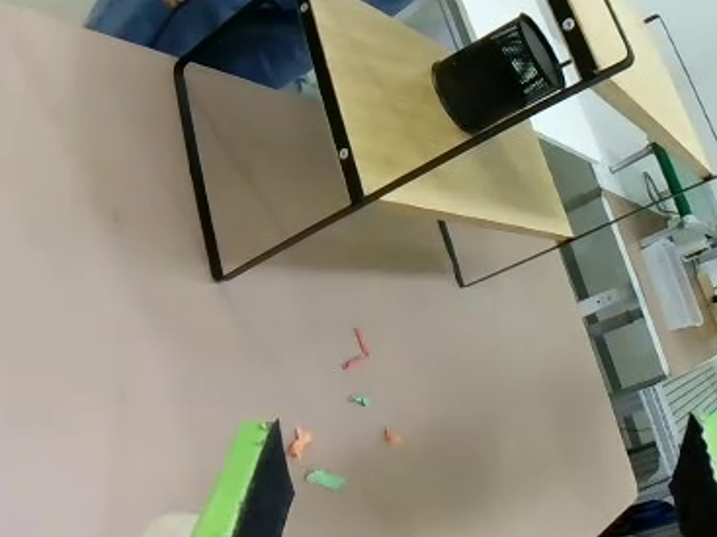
what is distance of the spot at (604, 303) to the camera

Roughly 206.5 centimeters

In terms of distance to the camera, which is greater: the spot at (667, 291) or the spot at (161, 129)?

The spot at (667, 291)

Camera distance of the spot at (458, 8)?

Roughly 134.8 centimeters

What depth would a depth sensor at the camera report for the spot at (292, 532)?

Roughly 52.7 centimeters

i need the depth for the spot at (258, 293)

Roughly 60.1 centimeters

How much distance separates the camera from the spot at (430, 522)?

Roughly 65.9 centimeters

